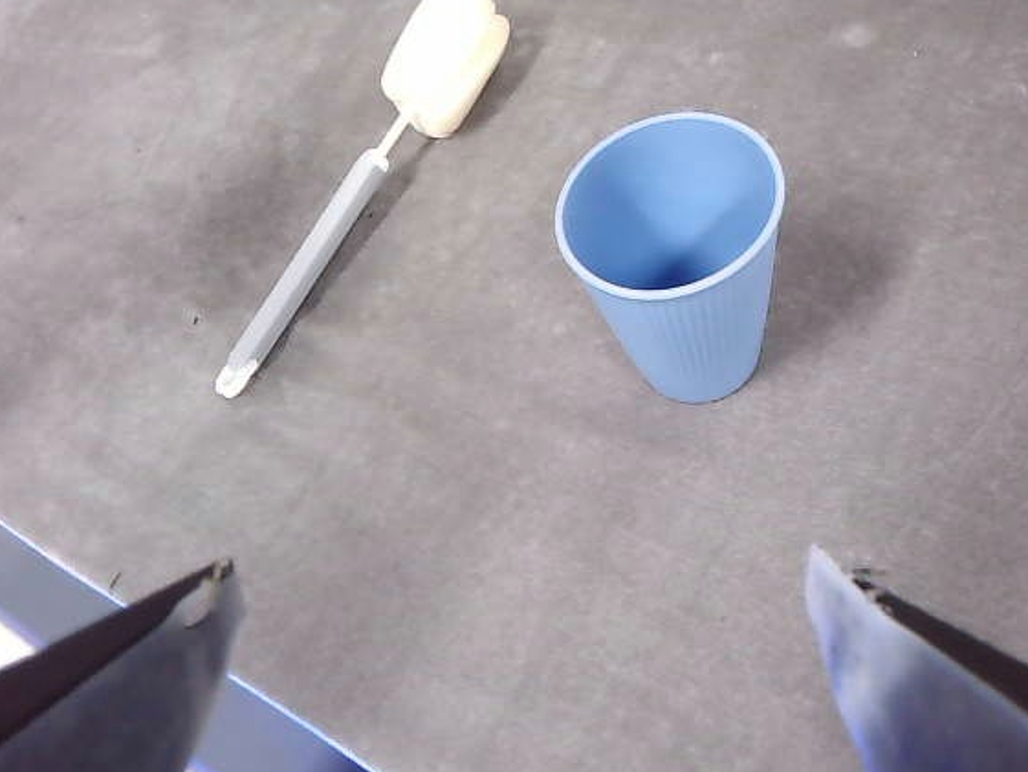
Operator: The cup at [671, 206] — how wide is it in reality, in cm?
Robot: The cup at [671, 206]: about 7.7 cm.
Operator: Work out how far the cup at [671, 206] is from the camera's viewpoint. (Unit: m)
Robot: Roughly 0.344 m.
